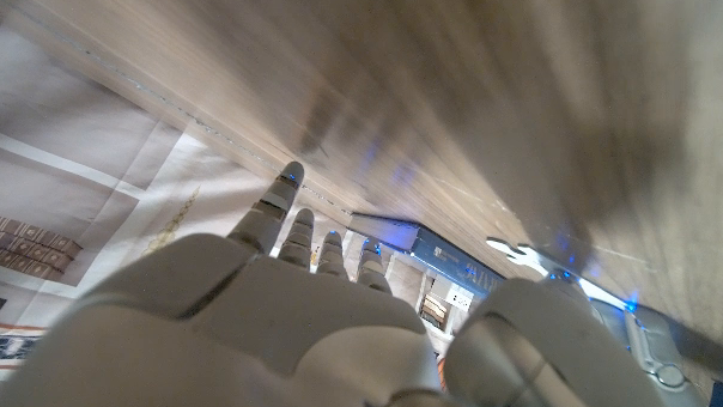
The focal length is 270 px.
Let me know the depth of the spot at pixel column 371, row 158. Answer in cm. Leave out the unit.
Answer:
12.6
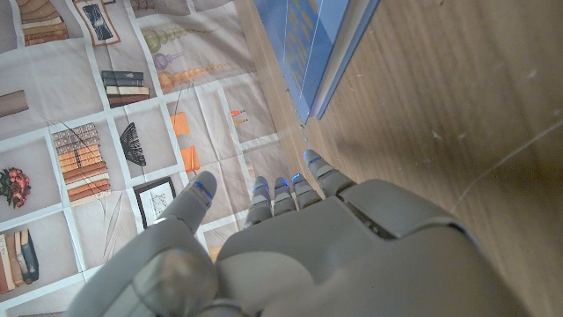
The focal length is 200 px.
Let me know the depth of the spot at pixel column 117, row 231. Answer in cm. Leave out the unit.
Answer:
51.0
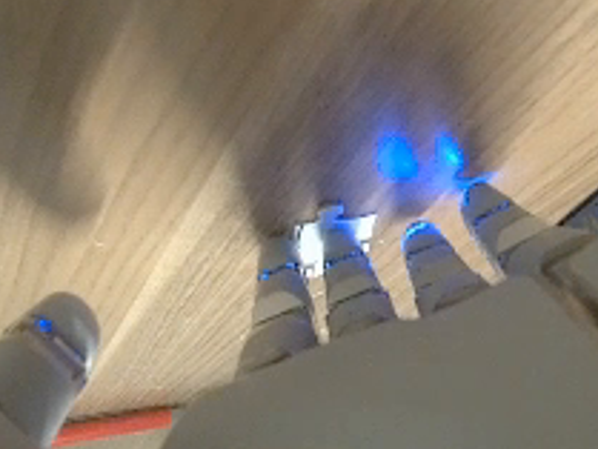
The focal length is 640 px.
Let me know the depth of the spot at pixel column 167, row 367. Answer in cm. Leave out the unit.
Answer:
32.8
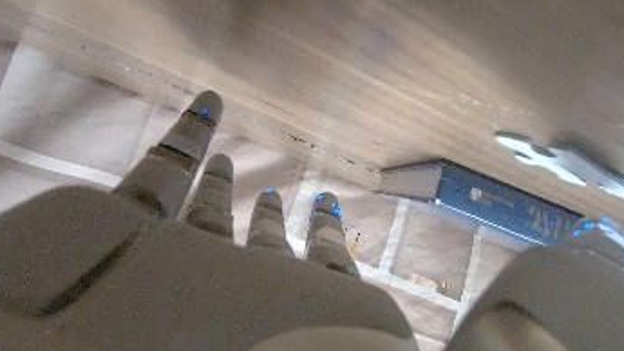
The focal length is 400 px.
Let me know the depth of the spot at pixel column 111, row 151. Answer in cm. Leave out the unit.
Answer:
60.0
